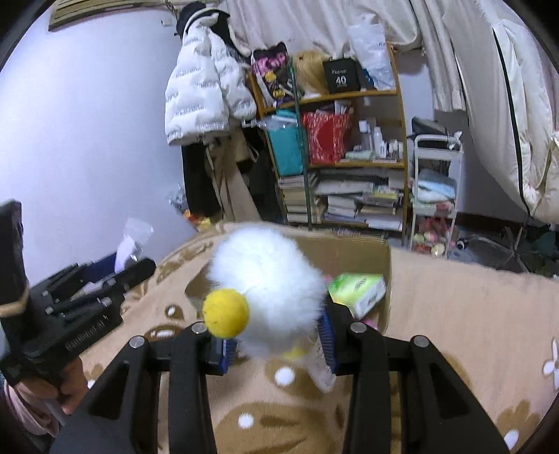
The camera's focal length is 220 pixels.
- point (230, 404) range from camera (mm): 215
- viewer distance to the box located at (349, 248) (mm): 289
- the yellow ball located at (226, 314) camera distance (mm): 60
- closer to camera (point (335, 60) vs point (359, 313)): point (359, 313)
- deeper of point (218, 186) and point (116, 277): point (218, 186)
